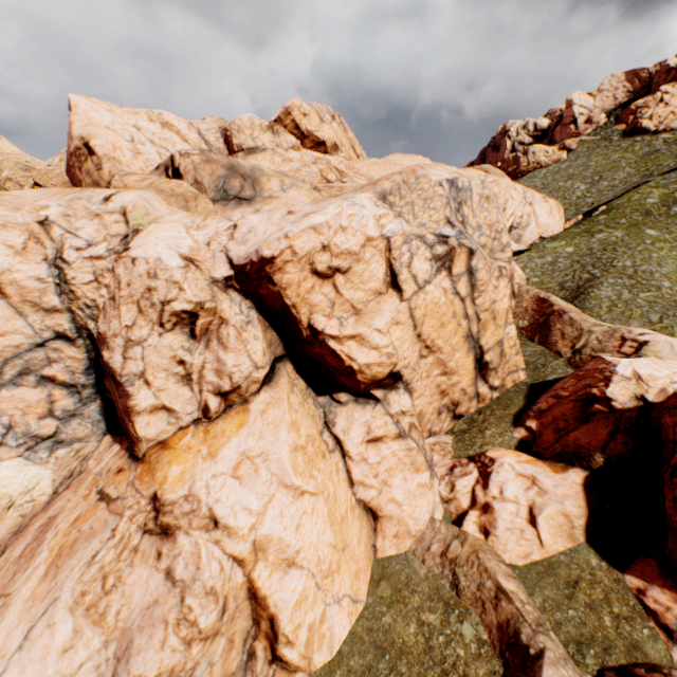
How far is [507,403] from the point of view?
22734 millimetres

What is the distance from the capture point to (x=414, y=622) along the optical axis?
13.1 m

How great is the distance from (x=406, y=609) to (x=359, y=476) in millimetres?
5410

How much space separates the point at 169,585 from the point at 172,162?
25506 millimetres

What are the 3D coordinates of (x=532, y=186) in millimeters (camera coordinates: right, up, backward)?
(35625, 27859, -62125)

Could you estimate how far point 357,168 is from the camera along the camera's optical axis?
3512 centimetres

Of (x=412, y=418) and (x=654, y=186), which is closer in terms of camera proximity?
(x=412, y=418)

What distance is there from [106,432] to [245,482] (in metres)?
12.3

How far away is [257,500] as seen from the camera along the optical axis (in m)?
13.6

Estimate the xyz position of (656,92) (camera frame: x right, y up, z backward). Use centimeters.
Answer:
(5863, 4536, -6244)

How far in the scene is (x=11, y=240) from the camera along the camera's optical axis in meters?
17.8

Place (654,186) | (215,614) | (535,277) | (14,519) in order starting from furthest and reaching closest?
(654,186) → (535,277) → (14,519) → (215,614)

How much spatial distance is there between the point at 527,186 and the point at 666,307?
153 feet

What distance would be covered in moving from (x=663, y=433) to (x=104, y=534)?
77.3ft

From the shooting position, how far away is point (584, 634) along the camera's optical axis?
11.9 meters

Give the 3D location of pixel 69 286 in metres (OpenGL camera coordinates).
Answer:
(-14.86, 2.89, -18.69)

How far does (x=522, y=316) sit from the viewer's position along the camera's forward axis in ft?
96.8

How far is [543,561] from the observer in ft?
47.0

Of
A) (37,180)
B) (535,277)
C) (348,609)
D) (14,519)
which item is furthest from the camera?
(37,180)

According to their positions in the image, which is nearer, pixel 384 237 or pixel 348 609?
pixel 348 609

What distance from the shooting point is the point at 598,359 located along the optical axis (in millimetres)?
20344

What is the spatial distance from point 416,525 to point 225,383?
11.3m
